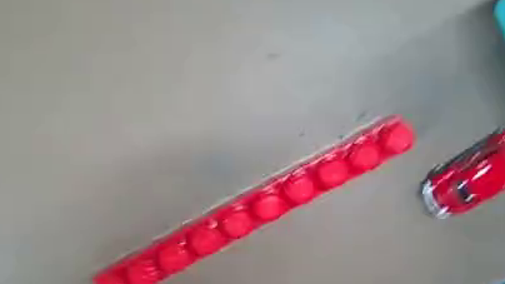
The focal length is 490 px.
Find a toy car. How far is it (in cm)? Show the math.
Position in the image: (481, 170)
Opposite edges: (466, 150), (494, 195)
Size in pixels = sqrt((494 - 466)^2 + (195 - 150)^2) = 53 px
True size: about 5.0 cm
Depth = focal length * true size / size in pixels = 490 * 5.0 / 53 = 46.2 cm
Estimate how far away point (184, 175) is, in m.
0.459
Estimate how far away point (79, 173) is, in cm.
45.7
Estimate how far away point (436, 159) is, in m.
0.462
